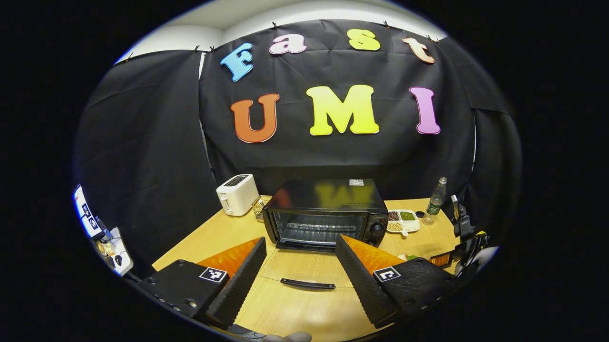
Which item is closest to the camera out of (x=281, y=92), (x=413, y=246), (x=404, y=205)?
(x=413, y=246)

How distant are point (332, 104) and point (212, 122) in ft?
2.326

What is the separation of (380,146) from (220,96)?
37.04 inches

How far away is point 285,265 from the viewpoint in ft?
1.207

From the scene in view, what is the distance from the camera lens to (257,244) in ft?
0.397

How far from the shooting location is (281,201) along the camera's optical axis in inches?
15.64

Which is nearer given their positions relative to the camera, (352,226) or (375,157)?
(352,226)

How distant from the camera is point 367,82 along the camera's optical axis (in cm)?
53.2

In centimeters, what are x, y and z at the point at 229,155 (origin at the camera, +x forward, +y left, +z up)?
(82.0, 43.2, 13.7)

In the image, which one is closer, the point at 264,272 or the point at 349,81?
the point at 264,272

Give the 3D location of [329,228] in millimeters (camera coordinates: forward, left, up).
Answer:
(455, -88, -192)

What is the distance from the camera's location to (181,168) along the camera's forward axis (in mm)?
718

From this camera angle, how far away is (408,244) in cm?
35.0

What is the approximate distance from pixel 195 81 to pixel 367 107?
1.066m

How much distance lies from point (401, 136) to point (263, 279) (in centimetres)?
82.0

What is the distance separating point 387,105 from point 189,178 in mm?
1198

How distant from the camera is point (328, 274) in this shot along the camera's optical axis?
32.3 centimetres

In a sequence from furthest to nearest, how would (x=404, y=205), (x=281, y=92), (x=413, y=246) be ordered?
(x=281, y=92)
(x=404, y=205)
(x=413, y=246)

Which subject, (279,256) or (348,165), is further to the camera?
(348,165)

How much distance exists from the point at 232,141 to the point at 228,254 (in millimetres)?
827

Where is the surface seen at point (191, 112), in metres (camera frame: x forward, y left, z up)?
(0.691, 0.708, 0.456)

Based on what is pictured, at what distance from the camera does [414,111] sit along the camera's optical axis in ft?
1.668

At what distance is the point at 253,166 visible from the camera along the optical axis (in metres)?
0.798
